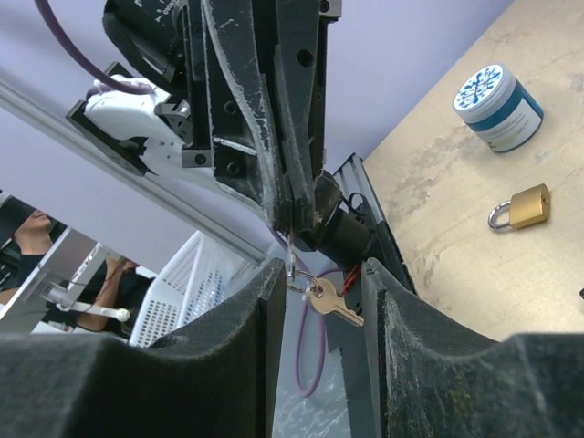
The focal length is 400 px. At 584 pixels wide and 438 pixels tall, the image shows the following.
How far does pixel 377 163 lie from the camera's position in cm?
67.3

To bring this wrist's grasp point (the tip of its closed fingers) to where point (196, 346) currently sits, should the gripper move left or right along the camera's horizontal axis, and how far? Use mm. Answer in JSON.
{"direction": "left", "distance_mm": 28}

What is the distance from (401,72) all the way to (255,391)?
0.701 meters

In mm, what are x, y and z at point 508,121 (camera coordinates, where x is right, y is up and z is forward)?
(218, 98, 381)

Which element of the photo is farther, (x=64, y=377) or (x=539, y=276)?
(x=539, y=276)

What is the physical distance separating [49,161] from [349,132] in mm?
655

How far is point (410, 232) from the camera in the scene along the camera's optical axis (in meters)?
0.478

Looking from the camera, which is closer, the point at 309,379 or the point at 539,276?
the point at 539,276

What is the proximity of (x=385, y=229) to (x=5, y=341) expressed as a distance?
50.5cm

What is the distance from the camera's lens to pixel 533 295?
290 mm

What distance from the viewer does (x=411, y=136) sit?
61.8 centimetres

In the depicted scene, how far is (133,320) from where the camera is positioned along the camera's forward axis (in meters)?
1.576

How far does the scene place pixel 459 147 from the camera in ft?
1.614

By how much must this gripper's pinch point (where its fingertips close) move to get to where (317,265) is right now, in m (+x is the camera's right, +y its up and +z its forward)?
(0.028, -0.056, 0.473)

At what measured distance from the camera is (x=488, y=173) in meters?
0.415

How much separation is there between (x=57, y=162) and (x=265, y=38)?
878 mm

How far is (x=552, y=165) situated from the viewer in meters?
0.347

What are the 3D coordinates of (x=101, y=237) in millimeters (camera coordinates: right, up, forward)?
(-479, -48, 1045)

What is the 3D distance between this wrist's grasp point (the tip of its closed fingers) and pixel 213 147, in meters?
0.094

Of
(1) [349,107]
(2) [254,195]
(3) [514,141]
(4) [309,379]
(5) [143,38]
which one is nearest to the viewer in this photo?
(2) [254,195]

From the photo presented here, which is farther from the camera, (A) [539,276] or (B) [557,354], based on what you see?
(A) [539,276]

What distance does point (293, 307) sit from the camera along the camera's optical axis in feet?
1.982

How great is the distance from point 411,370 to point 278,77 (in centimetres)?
14.8

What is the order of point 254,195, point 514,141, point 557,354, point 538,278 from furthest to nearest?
1. point 514,141
2. point 538,278
3. point 254,195
4. point 557,354

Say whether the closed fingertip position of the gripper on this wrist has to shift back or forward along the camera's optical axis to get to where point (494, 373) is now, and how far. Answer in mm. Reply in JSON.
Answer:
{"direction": "back", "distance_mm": 114}

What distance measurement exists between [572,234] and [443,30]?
48.4 centimetres

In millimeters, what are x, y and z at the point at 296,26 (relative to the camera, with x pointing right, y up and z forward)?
(2, 87, 181)
